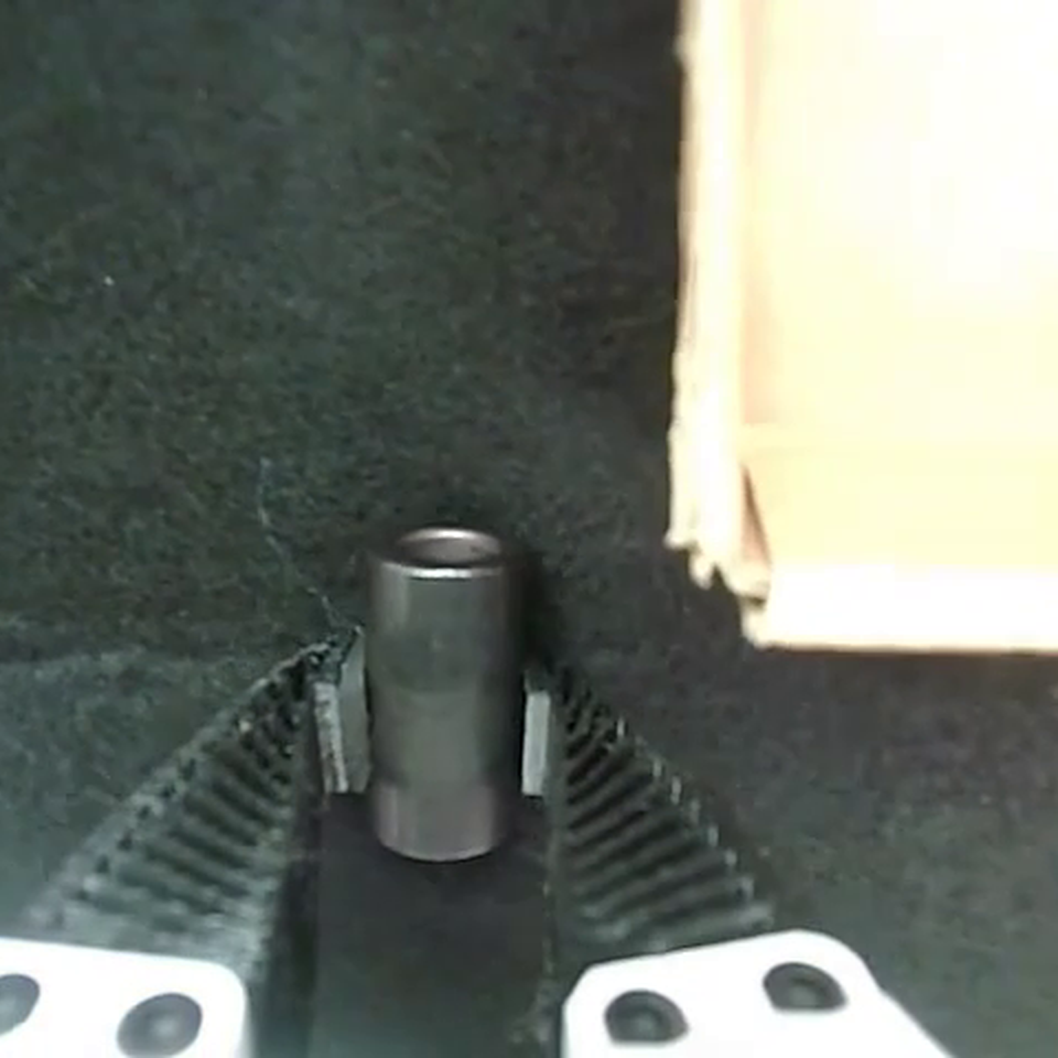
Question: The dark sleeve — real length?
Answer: Approximately 1.6 in

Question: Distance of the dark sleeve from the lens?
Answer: Approximately 4.7 in

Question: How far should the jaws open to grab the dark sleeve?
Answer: Approximately 0.7 in

